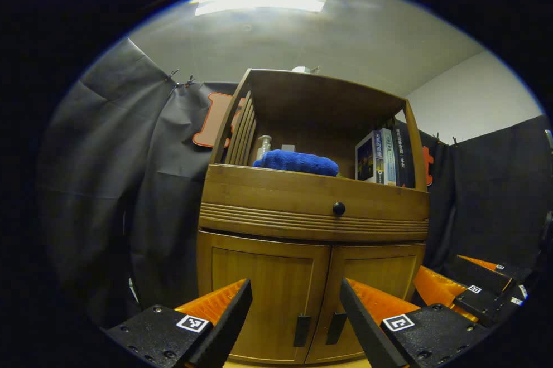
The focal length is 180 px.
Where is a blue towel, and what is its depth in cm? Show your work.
Pixel: (297, 161)
Edges: (261, 157), (338, 166)
Size in the image = √((338 − 261)² + (166 − 157)²) = 78 px
True size ≈ 17.2 cm
Depth = focal length × true size ÷ size in the image = 180 × 17.2 ÷ 78 = 39.7 cm
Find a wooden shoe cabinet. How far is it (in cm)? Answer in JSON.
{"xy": [313, 195], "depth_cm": 33.6}
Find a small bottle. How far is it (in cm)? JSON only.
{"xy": [264, 146], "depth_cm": 59.5}
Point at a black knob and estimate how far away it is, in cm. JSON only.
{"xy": [338, 208], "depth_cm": 32.4}
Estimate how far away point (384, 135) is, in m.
0.503
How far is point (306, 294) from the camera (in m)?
0.322
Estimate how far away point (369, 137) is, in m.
0.554
